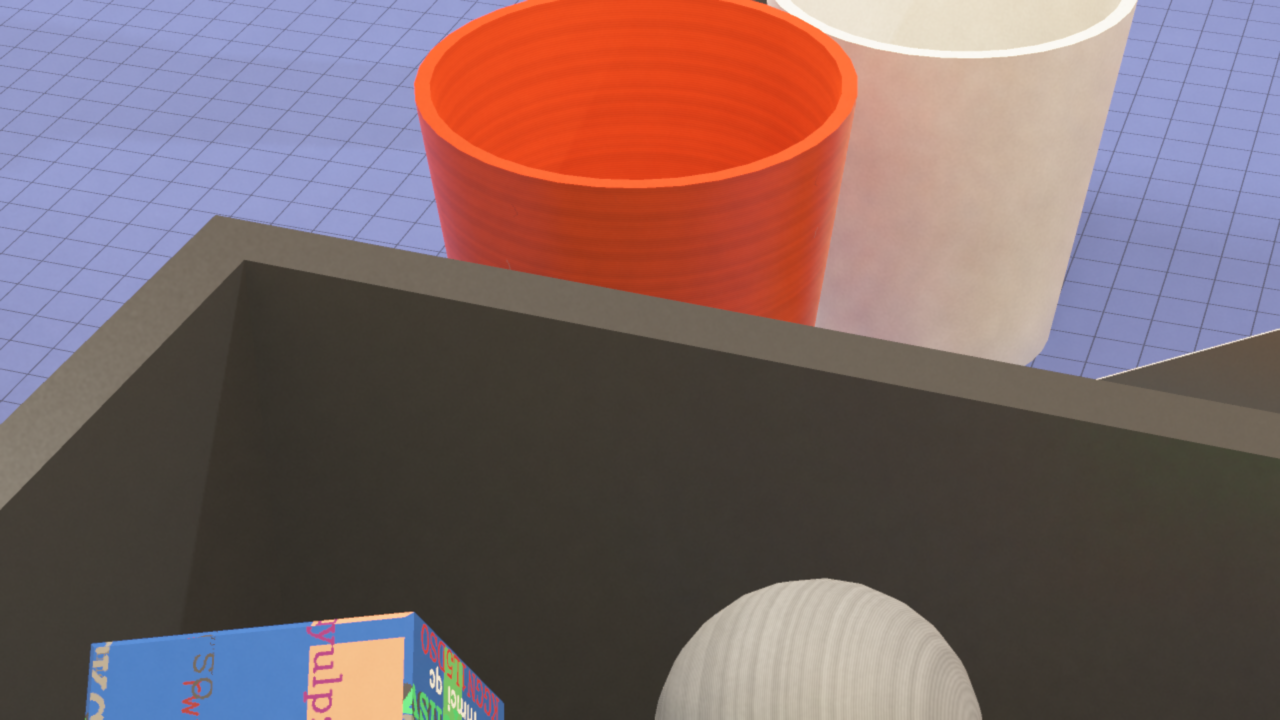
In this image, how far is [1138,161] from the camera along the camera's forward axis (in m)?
0.666

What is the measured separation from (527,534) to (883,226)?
6.89 inches

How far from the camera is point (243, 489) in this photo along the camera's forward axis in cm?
40.7

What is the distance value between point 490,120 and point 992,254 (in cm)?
11.8

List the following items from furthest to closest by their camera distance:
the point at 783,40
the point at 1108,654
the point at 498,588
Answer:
1. the point at 783,40
2. the point at 498,588
3. the point at 1108,654

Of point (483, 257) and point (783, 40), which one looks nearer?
point (483, 257)

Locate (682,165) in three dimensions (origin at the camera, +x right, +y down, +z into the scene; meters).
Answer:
(0.009, -0.041, 0.531)

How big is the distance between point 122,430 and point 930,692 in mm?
127

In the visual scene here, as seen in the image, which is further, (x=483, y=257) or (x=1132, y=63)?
(x=1132, y=63)

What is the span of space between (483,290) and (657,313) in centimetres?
2.7

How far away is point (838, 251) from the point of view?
563 mm

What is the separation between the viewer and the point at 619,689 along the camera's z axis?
1.351ft

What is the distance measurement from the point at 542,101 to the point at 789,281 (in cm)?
7.6

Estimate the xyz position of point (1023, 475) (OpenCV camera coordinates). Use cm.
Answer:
(5.5, 1.7, 36.1)

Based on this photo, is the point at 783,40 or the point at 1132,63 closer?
the point at 783,40

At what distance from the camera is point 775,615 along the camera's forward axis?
31.7 cm

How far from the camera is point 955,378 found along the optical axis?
1.188ft

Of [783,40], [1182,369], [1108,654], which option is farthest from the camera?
[1182,369]

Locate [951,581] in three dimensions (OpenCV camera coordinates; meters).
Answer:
(0.047, 0.033, 0.376)

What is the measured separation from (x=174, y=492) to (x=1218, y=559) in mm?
156

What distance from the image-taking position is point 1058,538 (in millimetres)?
365

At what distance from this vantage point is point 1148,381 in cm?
56.3

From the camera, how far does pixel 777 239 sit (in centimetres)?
46.6
